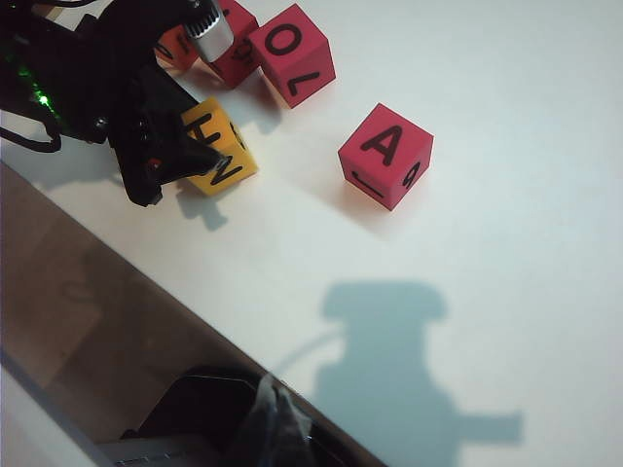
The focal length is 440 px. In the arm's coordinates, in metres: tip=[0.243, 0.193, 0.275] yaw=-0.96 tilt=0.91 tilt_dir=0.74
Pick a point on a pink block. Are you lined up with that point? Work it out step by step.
Pink block: at (385, 155)
Where the gripper would land, going straight down: (362, 396)
Error right in the picture ≈ 0.023 m
Error up in the picture ≈ 0.166 m
Picture right, in the arm's axes = (cos(yaw), sin(yaw)) = (cos(-0.96), sin(-0.96)) = (0.574, -0.819)
Picture up, in the arm's axes = (-sin(yaw), cos(yaw)) = (0.819, 0.574)
Move = error right × picture right + error up × picture up = 0.023 × (0.574, -0.819) + 0.166 × (0.819, 0.574) = (0.149, 0.076) m
Target = tip + move = (0.243, 0.193) + (0.149, 0.076) = (0.392, 0.269) m
Distance to move = √(0.149² + 0.076²) = 0.167 m
Lined up (within 0.02 m)? 0.167 ≥ 0.02, so no
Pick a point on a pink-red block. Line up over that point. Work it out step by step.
Pink-red block: at (237, 63)
Where the gripper would land, going straight down: (362, 396)
Error right in the picture ≈ -0.107 m
Error up in the picture ≈ 0.280 m
Picture right, in the arm's axes = (cos(yaw), sin(yaw)) = (cos(-0.96), sin(-0.96)) = (0.574, -0.819)
Picture up, in the arm's axes = (-sin(yaw), cos(yaw)) = (0.819, 0.574)
Move = error right × picture right + error up × picture up = -0.107 × (0.574, -0.819) + 0.280 × (0.819, 0.574) = (0.168, 0.248) m
Target = tip + move = (0.243, 0.193) + (0.168, 0.248) = (0.411, 0.441) m
Distance to move = √(0.168² + 0.248²) = 0.300 m
Lined up before moving (within 0.02 m)? 0.300 ≥ 0.02, so no
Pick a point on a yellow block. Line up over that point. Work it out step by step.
Yellow block: at (206, 121)
Where the gripper would land, going straight down: (362, 396)
Error right in the picture ≈ -0.115 m
Error up in the picture ≈ 0.203 m
Picture right, in the arm's axes = (cos(yaw), sin(yaw)) = (cos(-0.96), sin(-0.96)) = (0.574, -0.819)
Picture up, in the arm's axes = (-sin(yaw), cos(yaw)) = (0.819, 0.574)
Move = error right × picture right + error up × picture up = -0.115 × (0.574, -0.819) + 0.203 × (0.819, 0.574) = (0.100, 0.211) m
Target = tip + move = (0.243, 0.193) + (0.100, 0.211) = (0.343, 0.404) m
Distance to move = √(0.100² + 0.211²) = 0.233 m
Lined up before moving (within 0.02 m)? 0.233 ≥ 0.02, so no
